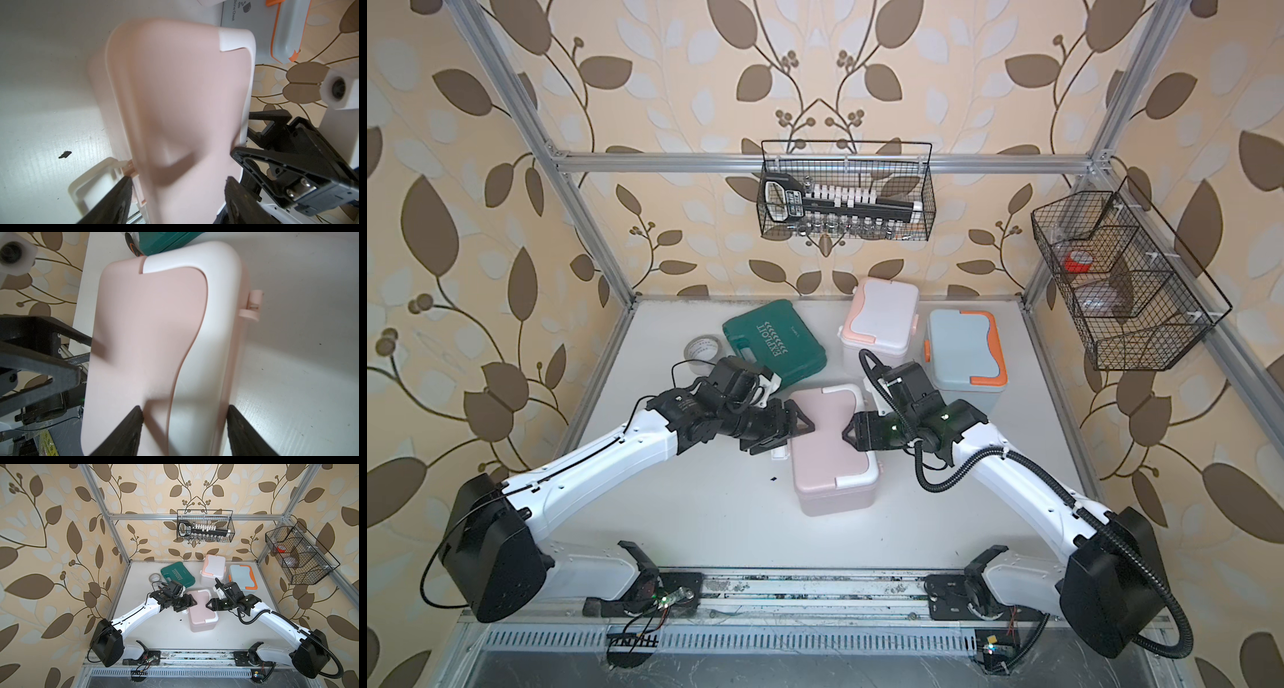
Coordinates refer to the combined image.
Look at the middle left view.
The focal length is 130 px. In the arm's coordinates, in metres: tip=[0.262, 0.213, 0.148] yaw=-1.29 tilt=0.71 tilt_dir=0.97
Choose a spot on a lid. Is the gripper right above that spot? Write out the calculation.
Lid: pixel (145, 329)
Going straight down, the gripper lands at: (182, 414)
Gap right in the image ≈ -0.025 m
Gap up in the image ≈ 0.059 m
Image right, in the arm's axes = (cos(yaw), sin(yaw)) = (cos(-1.29), sin(-1.29)) = (0.277, -0.961)
Image up, in the arm's axes = (-sin(yaw), cos(yaw)) = (0.961, 0.277)
Move = gap right × image right + gap up × image up = -0.025 × (0.277, -0.961) + 0.059 × (0.961, 0.277) = (0.050, 0.040) m
Goal = tip + move = (0.262, 0.213) + (0.050, 0.040) = (0.312, 0.253) m
Length of the move = √(0.050² + 0.040²) = 0.064 m
Lined up (within 0.02 m)? 0.064 ≥ 0.02, so no
